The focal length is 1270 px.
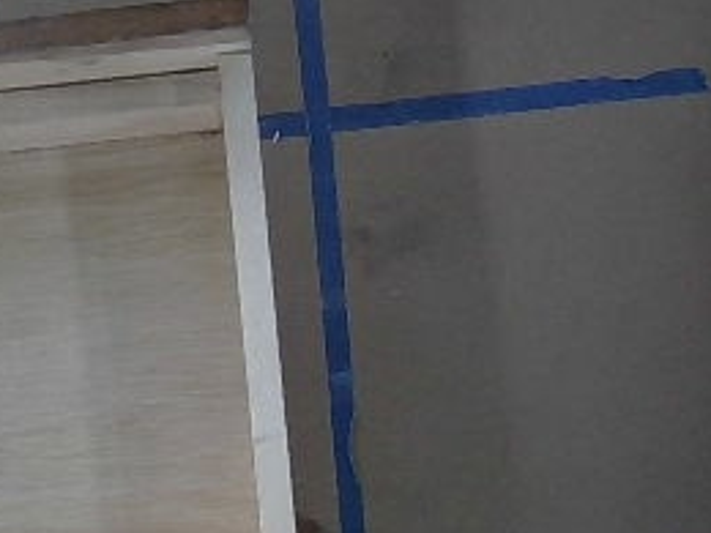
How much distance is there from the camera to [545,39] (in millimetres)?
517

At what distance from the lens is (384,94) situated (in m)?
0.512

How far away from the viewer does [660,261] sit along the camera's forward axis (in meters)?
0.522

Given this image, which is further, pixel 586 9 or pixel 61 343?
pixel 586 9

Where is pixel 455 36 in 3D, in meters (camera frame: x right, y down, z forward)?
(0.038, -0.088, 0.514)

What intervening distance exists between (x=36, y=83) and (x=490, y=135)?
21.4 cm

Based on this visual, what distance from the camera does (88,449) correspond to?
38.5 centimetres

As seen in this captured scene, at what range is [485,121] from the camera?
0.515 metres

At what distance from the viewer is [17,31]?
0.330m

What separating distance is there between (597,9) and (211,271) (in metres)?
0.211

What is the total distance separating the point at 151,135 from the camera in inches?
15.52

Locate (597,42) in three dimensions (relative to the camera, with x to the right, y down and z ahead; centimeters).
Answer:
(9.2, -8.6, 51.9)

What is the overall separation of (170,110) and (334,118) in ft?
0.472

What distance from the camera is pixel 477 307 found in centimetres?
51.5

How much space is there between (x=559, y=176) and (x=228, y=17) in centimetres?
21.6

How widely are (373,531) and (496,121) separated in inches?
6.69

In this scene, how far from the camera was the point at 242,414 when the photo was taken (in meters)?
0.389

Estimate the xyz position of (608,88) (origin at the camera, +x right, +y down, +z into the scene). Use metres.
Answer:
(0.097, -0.068, 0.519)

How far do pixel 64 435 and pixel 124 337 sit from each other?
0.036 metres
